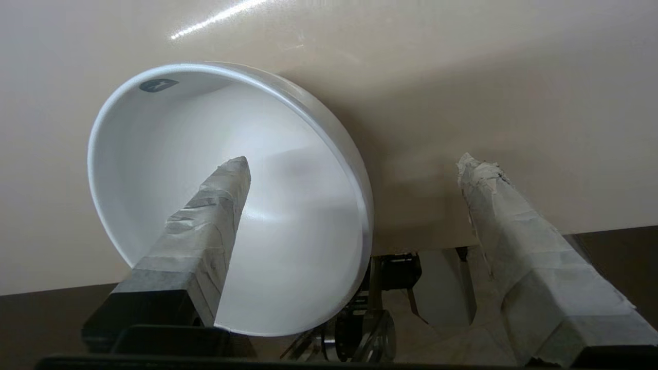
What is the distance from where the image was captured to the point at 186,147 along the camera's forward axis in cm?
14.1

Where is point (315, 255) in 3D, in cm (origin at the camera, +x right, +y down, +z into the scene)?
(-0.7, 3.0, 14.9)

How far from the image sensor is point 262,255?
0.514 ft

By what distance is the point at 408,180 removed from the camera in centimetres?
16.5

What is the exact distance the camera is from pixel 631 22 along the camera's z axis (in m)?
0.119

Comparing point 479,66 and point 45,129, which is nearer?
point 479,66

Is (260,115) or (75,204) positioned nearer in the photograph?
(260,115)

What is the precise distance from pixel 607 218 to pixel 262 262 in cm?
15.9

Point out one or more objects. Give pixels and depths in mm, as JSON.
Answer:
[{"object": "dish", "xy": [288, 205], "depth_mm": 172}, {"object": "counter", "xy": [462, 76], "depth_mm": 140}]

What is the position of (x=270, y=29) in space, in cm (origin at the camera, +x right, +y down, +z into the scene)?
(-2.7, -7.2, 15.0)

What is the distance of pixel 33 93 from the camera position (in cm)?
19.9

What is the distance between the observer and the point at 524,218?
9.0 centimetres

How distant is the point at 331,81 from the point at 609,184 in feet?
0.429

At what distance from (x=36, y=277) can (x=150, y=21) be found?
259mm

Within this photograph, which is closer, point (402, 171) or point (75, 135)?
point (402, 171)

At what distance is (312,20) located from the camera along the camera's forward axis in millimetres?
145

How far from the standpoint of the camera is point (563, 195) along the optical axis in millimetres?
150

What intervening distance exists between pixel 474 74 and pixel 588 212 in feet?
0.273
